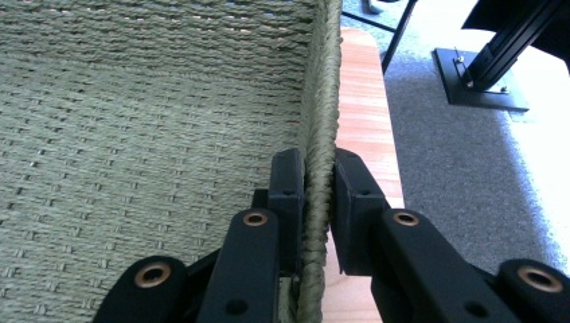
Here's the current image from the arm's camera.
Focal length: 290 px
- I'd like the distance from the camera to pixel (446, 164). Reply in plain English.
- The depth is 97.6 centimeters.
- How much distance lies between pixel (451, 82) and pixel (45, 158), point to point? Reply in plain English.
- I get 129.3 centimeters.
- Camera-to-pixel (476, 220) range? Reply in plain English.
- Approximately 88.5 centimeters.
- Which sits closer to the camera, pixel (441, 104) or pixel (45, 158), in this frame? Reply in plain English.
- That's pixel (45, 158).
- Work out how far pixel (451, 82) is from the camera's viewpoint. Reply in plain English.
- The depth is 114.9 centimeters.
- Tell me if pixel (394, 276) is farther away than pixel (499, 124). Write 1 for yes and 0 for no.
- 0
